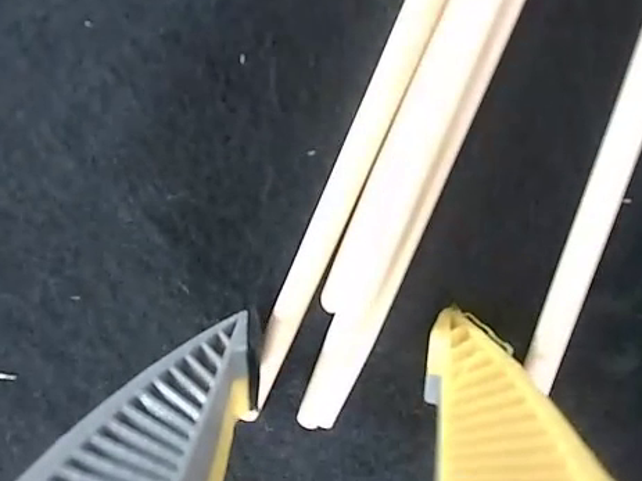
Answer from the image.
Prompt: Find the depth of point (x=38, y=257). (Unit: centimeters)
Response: The range from the camera to point (x=38, y=257) is 11.9 cm.

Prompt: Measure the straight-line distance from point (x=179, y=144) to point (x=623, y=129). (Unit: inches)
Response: Going straight from point (x=179, y=144) to point (x=623, y=129) covers 2.9 in.

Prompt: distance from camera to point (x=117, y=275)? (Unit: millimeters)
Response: Along the camera's viewing axis, point (x=117, y=275) is 119 mm out.

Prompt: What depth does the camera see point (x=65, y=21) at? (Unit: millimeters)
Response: Point (x=65, y=21) appears at a camera distance of 105 mm.

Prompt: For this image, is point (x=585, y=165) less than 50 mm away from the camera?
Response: no

